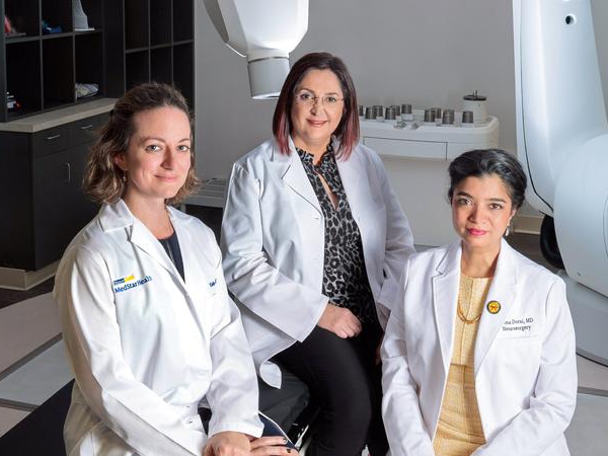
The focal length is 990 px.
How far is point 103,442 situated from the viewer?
6.35ft

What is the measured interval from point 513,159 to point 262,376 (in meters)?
0.78

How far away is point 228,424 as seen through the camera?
2.00 meters

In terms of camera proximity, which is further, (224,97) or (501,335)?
(224,97)

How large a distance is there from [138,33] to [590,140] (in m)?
2.89

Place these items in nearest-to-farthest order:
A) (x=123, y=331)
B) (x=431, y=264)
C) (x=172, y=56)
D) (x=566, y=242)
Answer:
(x=123, y=331) → (x=431, y=264) → (x=566, y=242) → (x=172, y=56)

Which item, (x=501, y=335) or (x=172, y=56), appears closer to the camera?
(x=501, y=335)

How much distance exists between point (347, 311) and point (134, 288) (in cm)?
69

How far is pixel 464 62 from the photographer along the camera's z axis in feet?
18.8

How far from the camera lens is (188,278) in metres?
2.03

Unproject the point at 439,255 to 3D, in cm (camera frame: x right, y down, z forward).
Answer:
(31, 6, 229)

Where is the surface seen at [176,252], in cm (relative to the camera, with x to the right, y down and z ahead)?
(-26, 5, 206)

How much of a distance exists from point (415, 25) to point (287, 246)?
11.8 ft

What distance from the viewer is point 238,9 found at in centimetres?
131

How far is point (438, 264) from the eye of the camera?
89.1 inches

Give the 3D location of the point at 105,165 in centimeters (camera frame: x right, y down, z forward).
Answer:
(-40, -12, 199)

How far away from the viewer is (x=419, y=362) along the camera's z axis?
7.30 feet

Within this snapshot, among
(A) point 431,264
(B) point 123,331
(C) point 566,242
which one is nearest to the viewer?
(B) point 123,331

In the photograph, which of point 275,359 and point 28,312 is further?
point 28,312

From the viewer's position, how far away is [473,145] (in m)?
5.25

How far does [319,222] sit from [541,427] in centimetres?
76

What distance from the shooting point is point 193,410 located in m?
2.03

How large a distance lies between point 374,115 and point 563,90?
1653mm
